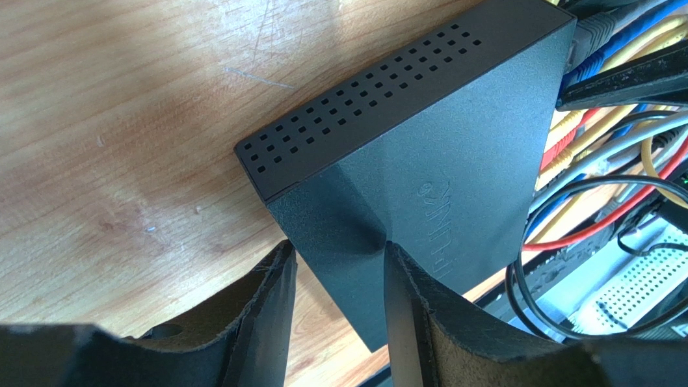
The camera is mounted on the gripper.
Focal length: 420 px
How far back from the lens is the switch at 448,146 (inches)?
Depth: 5.1 inches.

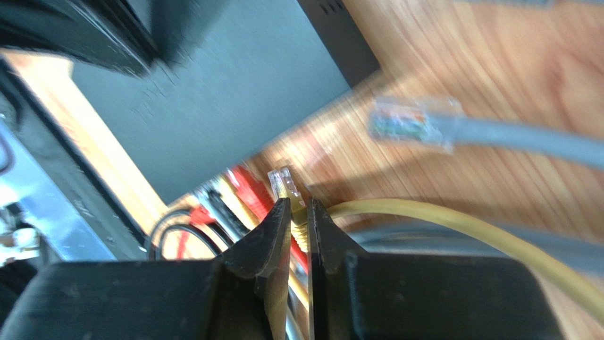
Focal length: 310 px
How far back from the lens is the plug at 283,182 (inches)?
Depth: 6.2 inches.

